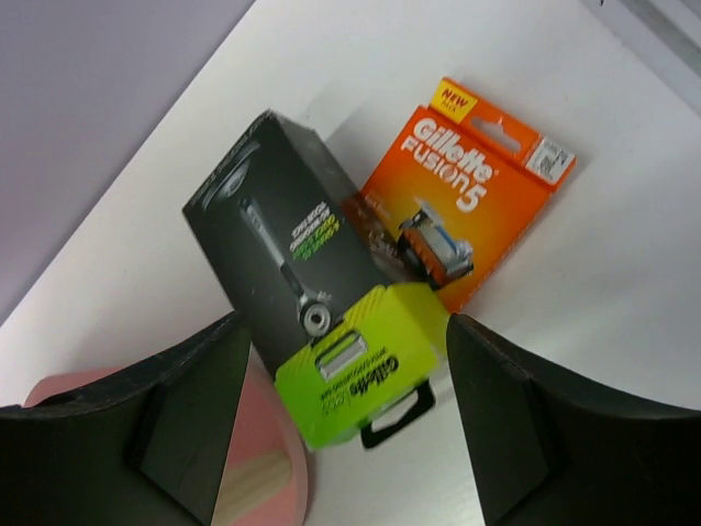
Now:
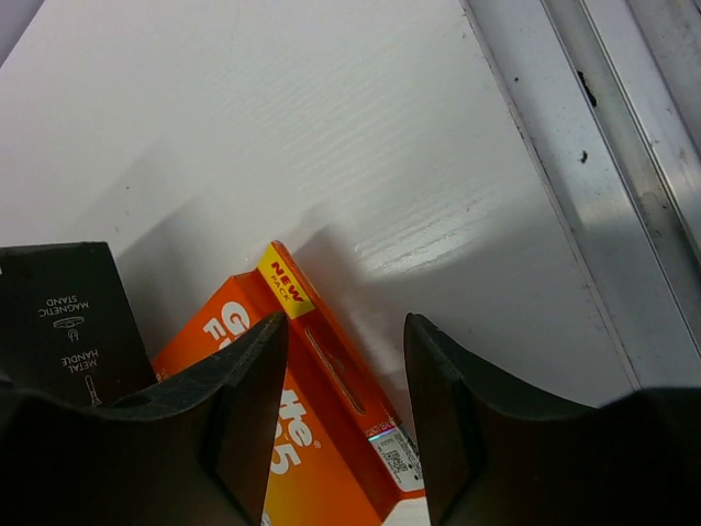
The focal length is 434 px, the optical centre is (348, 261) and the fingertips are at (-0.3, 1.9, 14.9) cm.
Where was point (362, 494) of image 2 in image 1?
[532, 183]
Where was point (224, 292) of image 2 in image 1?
[415, 116]
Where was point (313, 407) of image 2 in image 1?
[490, 152]
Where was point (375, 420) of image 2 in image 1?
[528, 148]
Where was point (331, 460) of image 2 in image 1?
[509, 175]
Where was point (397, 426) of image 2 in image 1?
[545, 136]
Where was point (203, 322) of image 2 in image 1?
[401, 143]
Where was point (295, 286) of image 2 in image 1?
[461, 97]
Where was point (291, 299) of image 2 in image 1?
[459, 108]
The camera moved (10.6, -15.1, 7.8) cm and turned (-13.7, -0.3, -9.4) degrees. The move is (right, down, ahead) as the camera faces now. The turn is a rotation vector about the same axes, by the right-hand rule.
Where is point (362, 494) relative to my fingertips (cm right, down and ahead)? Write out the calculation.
Match in image 1: (532, 183)
Lens distortion: small
Without the rotation = (532, 183) rotated by (13.7, 0.3, 9.4) degrees = (567, 104)
Disparity in y = 104 − 494 = -390 px
Pixels from centre = 104 − 261 = -157 px
Depth = (focal length × move down − pixels from centre × move ahead) ÷ disparity = (434 × (-15.1) − (-157) × 7.8) ÷ (-390) = (-6553.4 − (-1224.6)) ÷ (-390) = -5328.8 ÷ (-390) = 13.7 cm
Right of the camera = (x − centre x) × depth ÷ focal length = (362 − 348) × 13.7 ÷ 434 = 0.4 cm
Down from the camera = (y − centre y) × depth ÷ focal length = (494 − 261) × 13.7 ÷ 434 = 7.4 cm
Offset = (right, down, depth) − fingertips = (0.4, 7.4, 13.7) − (-0.3, 1.9, 14.9) = (0.7, 5.5, -1.2) cm
If I closed now, would that point be between the fingertips? no
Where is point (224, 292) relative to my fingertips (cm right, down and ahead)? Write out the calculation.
Match in image 1: (415, 116)
Lens distortion: small
Without the rotation = (415, 116) rotated by (13.7, 0.3, 9.4) degrees = (460, 4)
Disparity in y = 4 − 292 = -288 px
Pixels from centre = 4 − 261 = -257 px
Depth = (focal length × move down − pixels from centre × move ahead) ÷ disparity = (434 × (-15.1) − (-257) × 7.8) ÷ (-288) = (-6553.4 − (-2004.6)) ÷ (-288) = -4548.8 ÷ (-288) = 15.8 cm
Right of the camera = (x − centre x) × depth ÷ focal length = (224 − 348) × 15.8 ÷ 434 = -4.5 cm
Down from the camera = (y − centre y) × depth ÷ focal length = (292 − 261) × 15.8 ÷ 434 = 1.1 cm
Offset = (right, down, depth) − fingertips = (-4.5, 1.1, 15.8) − (-0.3, 1.9, 14.9) = (-4.2, -0.8, 0.9) cm
If I closed now, would that point be between the fingertips? maybe
